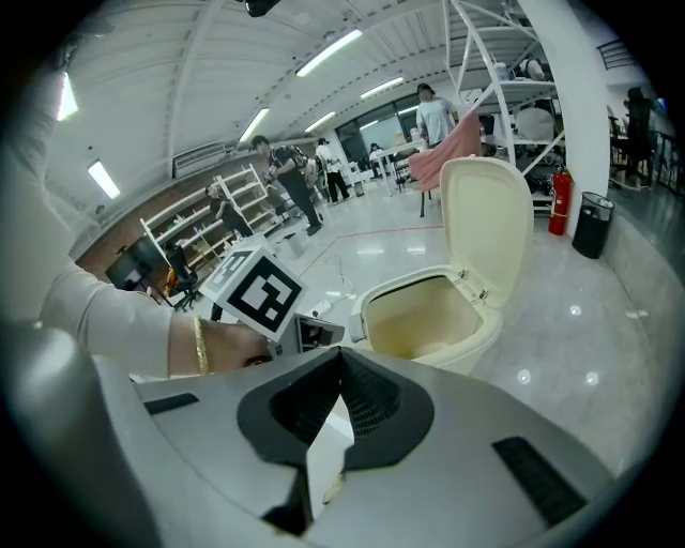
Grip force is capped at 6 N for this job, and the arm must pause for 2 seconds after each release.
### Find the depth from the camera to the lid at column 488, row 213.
Along the camera's viewing axis, the lid at column 488, row 213 is 0.18 m out.

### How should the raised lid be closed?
Lower it gently by its edge.

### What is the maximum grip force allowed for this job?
The grip force is capped at 6 N.

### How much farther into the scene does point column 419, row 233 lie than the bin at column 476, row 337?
Depth-wise, point column 419, row 233 exceeds the bin at column 476, row 337 by 1.05 m.

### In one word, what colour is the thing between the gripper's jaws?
White

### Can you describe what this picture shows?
A fisheye view from a gripper shows a cream container with its lid open in a bright workshop, with an arm beside a marker cube and several people in the background.

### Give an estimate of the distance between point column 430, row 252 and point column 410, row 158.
Measured in 3D, the distance from point column 430, row 252 to point column 410, row 158 is 0.89 m.

